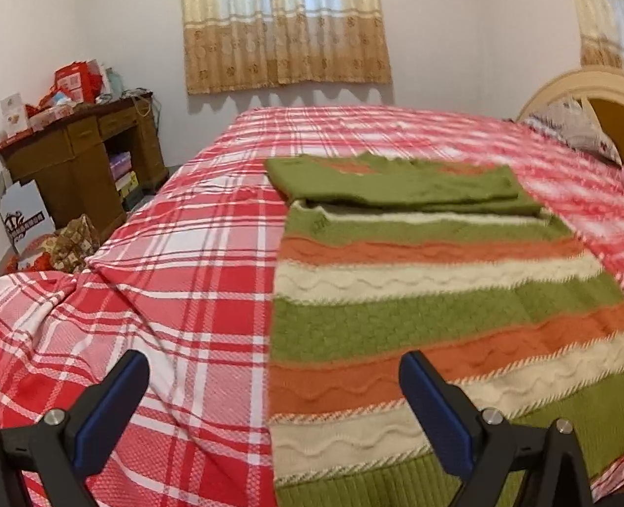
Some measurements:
**Question:** closer one? the red plaid bed located at (182, 251) / the brown wooden desk located at (82, 156)
**Answer:** Looks like the red plaid bed.

**Question:** Nearer to camera: the spot at (166, 220), or the knitted sweater located at (438, 305)?
**Answer:** The knitted sweater located at (438, 305) is nearer the lens.

**Question:** Between the spot at (295, 409) and the spot at (281, 183), what's closest to the camera?
**Answer:** The spot at (295, 409).

**Question:** The spot at (234, 195) and the spot at (448, 119): how much farther off is the second one?
**Answer:** By about 78.6 cm.

**Question:** How far from the camera would you say the spot at (389, 245) is?
**Answer:** It's about 29.3 cm away.

